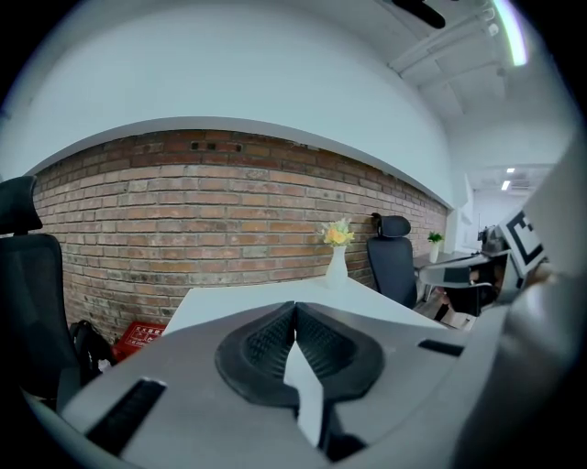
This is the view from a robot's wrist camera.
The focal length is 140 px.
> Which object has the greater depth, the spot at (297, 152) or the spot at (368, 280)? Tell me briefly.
the spot at (368, 280)
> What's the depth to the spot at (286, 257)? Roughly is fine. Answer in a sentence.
It's 674 mm away.
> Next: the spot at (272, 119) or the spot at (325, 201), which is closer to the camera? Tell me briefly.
The spot at (272, 119), I think.
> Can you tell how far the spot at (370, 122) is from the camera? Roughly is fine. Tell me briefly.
Roughly 636 mm.
